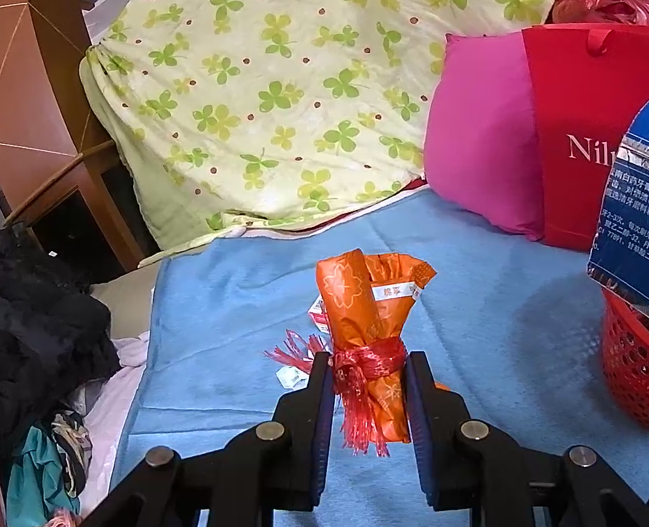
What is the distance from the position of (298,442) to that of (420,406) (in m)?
0.034

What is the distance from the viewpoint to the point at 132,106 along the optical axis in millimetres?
932

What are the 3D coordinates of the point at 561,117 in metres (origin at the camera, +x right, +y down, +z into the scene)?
(0.286, -0.184, 0.349)

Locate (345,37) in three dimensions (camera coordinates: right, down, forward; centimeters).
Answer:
(4.6, -67.1, 92.4)

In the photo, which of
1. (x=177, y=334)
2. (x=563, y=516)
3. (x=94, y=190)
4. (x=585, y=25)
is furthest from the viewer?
(x=94, y=190)

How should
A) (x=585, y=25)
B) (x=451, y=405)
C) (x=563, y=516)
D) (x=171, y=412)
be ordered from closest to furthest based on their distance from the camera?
(x=563, y=516), (x=451, y=405), (x=585, y=25), (x=171, y=412)

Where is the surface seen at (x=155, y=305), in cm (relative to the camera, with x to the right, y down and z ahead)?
(-37.7, 9.0, 74.1)

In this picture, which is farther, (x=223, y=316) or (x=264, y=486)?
(x=223, y=316)

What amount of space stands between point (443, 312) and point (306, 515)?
309mm

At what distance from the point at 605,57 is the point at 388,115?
77.2cm

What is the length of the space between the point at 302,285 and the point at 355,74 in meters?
0.679

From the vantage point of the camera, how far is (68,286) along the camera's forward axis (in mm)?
788

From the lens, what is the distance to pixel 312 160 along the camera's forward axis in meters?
0.993

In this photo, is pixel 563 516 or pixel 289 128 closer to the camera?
pixel 563 516

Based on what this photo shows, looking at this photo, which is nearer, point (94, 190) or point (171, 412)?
point (171, 412)

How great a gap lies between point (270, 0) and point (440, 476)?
118.2cm

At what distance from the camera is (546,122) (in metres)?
0.375

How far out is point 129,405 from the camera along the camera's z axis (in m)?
0.568

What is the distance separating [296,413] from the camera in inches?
3.52

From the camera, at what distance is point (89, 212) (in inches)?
36.63

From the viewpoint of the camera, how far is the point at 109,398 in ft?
2.011

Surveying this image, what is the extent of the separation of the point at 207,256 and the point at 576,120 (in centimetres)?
73.2

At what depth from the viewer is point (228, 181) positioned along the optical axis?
95.9cm
